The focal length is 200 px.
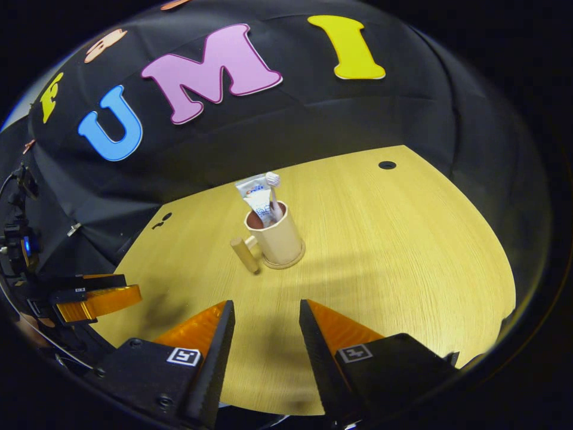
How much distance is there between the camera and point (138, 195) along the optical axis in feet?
2.13

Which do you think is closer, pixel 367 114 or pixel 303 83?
pixel 303 83

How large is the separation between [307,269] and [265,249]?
8.4cm

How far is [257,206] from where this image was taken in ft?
0.98

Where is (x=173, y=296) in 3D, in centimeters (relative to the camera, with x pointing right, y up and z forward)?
(-25.2, -21.5, 34.6)

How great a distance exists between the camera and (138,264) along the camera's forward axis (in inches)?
19.62

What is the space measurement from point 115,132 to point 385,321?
0.92 meters

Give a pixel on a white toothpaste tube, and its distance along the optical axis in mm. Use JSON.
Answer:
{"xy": [256, 196], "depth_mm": 297}

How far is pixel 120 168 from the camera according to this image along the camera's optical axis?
52.3 cm

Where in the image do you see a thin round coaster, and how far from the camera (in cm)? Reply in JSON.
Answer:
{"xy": [293, 263], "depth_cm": 33.6}

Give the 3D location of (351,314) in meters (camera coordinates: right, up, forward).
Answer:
(0.100, -0.159, 0.230)

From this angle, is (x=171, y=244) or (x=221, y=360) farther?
(x=171, y=244)

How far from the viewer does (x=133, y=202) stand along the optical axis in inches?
26.99

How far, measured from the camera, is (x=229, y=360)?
205 millimetres

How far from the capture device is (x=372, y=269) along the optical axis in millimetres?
279

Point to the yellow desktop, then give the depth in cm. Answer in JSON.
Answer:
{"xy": [381, 257], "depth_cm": 28.9}

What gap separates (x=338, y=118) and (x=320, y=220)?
365 mm

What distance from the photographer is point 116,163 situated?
19.69 inches

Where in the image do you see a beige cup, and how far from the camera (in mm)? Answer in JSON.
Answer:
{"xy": [282, 238], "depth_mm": 304}

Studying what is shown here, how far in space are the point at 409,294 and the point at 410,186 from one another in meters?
0.30

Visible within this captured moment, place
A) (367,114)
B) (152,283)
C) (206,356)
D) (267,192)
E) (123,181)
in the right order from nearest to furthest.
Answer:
(206,356)
(267,192)
(152,283)
(367,114)
(123,181)
